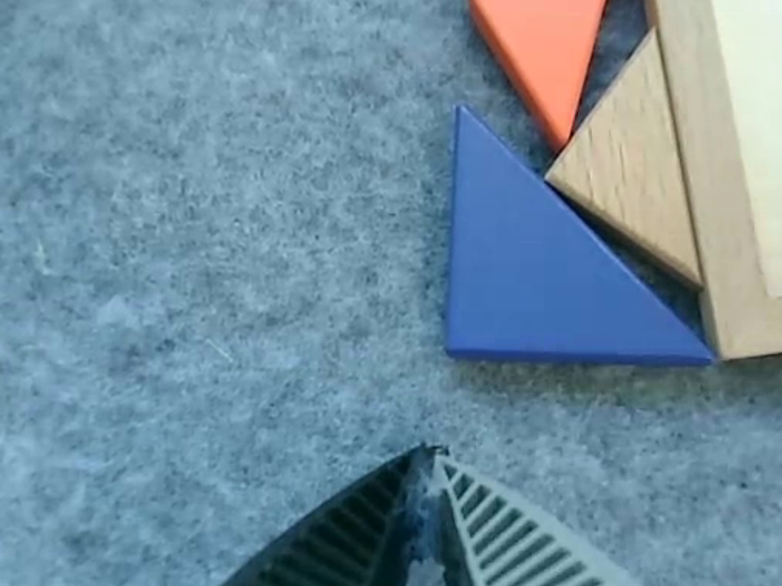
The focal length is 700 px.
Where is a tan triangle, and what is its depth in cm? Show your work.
Location: (618, 169)
Opposite edges: (548, 180), (677, 157)
Apparent size = sqrt((677 - 548)**2 + (180 - 157)**2) = 131 px
Physical size ~ 2.2 cm
Distance from the camera = focal length * physical size / apparent size = 700 * 2.2 / 131 = 11.8 cm
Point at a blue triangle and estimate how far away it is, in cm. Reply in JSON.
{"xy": [540, 293], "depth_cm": 12.0}
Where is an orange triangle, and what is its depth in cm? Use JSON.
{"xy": [540, 30], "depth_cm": 12.2}
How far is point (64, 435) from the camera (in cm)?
13.8
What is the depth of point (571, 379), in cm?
12.9
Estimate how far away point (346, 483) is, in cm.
13.2
